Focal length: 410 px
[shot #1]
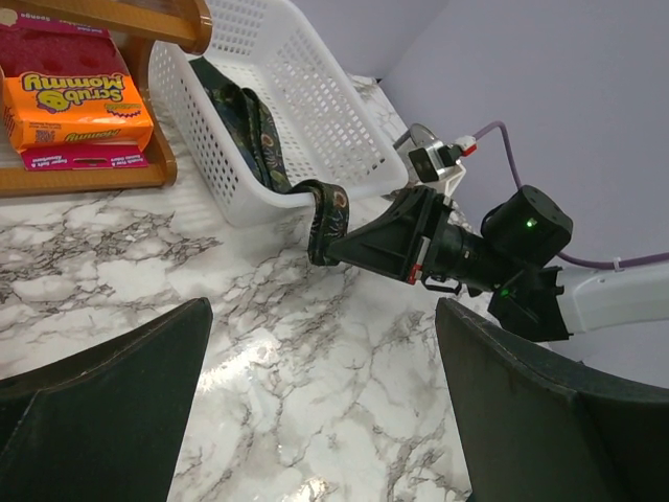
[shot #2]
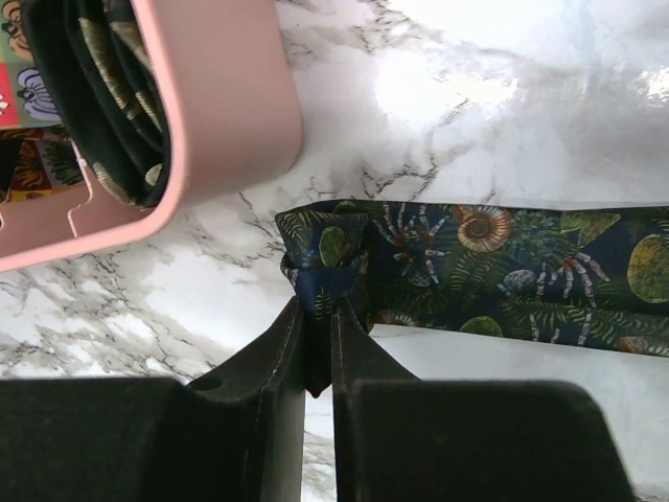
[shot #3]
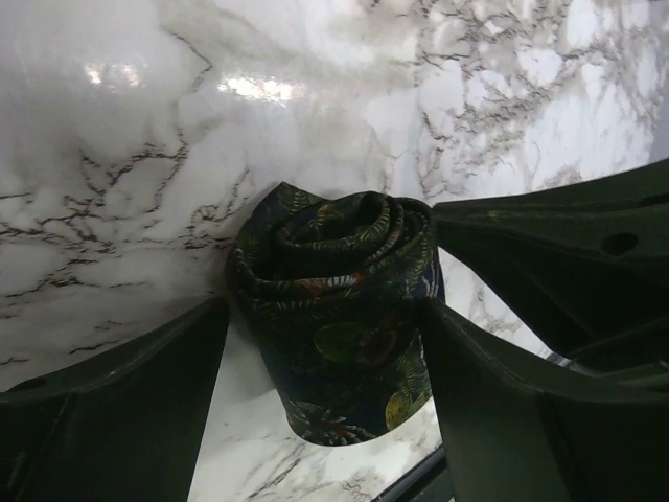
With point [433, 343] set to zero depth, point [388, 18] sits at 47 millimetres.
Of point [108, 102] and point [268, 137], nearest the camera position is point [108, 102].
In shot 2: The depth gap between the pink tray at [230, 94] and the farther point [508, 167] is 28 millimetres.
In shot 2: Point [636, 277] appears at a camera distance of 133 millimetres.
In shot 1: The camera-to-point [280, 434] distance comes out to 375 millimetres.
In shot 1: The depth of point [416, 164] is 459 millimetres.
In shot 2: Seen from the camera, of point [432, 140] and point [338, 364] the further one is point [432, 140].
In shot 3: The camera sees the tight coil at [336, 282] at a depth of 125 millimetres.
